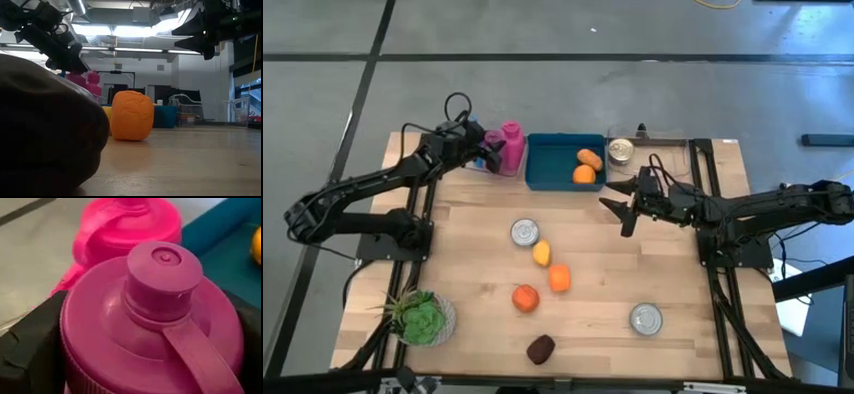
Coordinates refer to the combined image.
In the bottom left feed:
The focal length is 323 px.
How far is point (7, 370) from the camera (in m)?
0.06
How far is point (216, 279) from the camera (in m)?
0.36
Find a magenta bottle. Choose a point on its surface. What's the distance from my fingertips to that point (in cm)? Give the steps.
Where the fingertips would meet: at (132, 305), depth ≈ 11.0 cm
Magenta bottle: at (151, 345), depth ≈ 7.5 cm
Ahead = object depth − fingertip depth = 7.5 − 11.0 = -3.5 cm
Right of the fingertips ≈ 0.1 cm
Down from the fingertips ≈ 0.3 cm
Total distance = √(ahead² + right² + down²) = √((-3.5)² + 0.1² + 0.3²) = 3.5 cm
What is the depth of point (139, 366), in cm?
7.4
